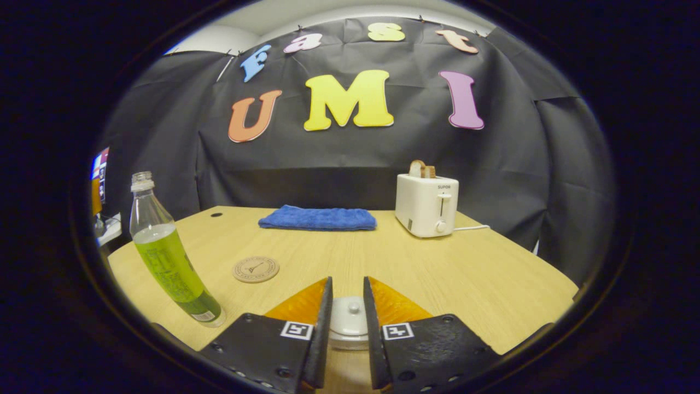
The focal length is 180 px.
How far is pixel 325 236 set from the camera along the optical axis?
46.2 cm

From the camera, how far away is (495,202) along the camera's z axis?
1.861 ft

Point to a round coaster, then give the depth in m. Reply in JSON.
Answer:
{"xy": [256, 269], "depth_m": 0.284}

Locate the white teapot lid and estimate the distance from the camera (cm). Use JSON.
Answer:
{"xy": [348, 320], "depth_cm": 10.8}

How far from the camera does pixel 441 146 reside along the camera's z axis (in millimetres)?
577

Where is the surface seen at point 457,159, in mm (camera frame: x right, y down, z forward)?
(432, -243, 579)

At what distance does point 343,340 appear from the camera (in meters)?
0.09

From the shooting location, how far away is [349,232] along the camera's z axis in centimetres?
49.1

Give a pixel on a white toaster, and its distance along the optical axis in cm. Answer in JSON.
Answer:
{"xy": [426, 205], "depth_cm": 42.3}

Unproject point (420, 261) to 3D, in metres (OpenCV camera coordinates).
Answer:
(0.146, 0.106, 0.324)

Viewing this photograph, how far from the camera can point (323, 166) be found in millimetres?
717

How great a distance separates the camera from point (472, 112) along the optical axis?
1.520 feet

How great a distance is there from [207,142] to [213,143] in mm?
89

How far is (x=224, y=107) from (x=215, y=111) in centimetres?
10.8

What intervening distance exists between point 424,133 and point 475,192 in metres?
0.34

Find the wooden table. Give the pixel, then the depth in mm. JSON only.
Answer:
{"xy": [492, 273], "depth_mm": 231}

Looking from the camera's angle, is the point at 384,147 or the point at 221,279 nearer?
the point at 221,279

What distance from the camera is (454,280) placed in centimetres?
24.6

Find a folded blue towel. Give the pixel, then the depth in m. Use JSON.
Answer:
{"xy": [318, 218], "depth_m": 0.556}

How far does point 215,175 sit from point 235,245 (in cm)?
82.3

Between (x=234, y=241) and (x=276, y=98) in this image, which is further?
(x=276, y=98)
